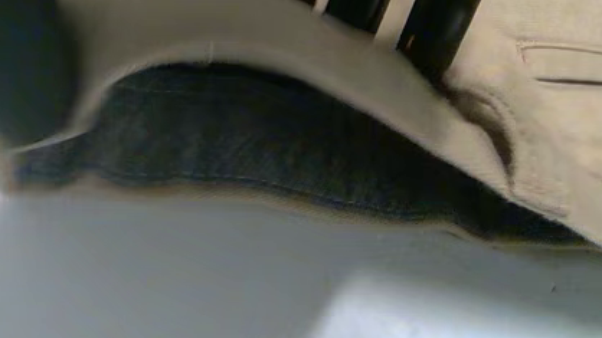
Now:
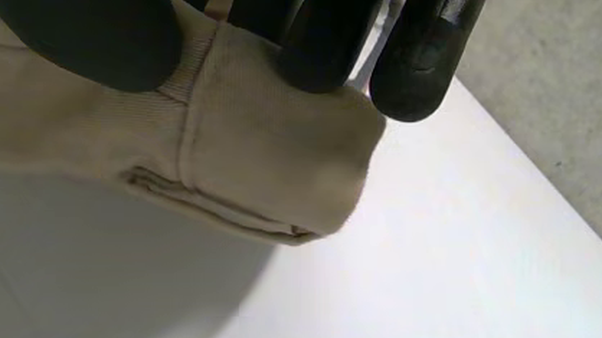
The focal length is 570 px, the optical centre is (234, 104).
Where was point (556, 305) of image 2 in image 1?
out of view
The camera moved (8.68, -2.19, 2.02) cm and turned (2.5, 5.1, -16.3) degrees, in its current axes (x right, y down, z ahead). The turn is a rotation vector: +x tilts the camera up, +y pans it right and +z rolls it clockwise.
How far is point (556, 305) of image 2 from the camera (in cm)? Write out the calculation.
In image 1: out of view, so can't triangulate
Estimated depth ~ 45.6 cm
